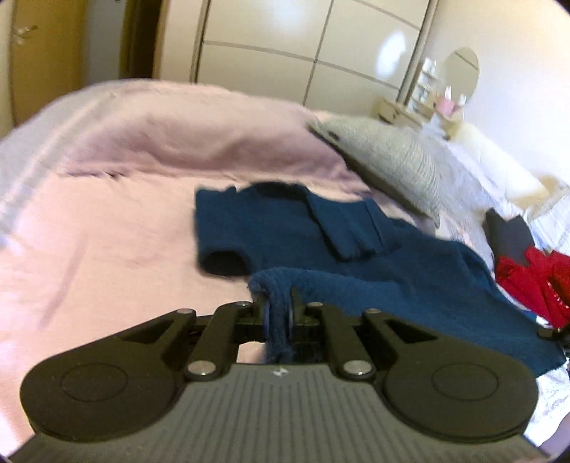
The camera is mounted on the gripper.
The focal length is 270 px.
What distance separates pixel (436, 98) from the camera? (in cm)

About 153.1 cm.

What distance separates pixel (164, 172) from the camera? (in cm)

About 53.3 cm.

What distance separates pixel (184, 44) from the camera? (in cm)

About 155.1 cm.

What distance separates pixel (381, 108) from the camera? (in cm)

About 185.0 cm.

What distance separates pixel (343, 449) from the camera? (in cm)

About 3.5 cm.

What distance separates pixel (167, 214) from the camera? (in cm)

About 44.4 cm.

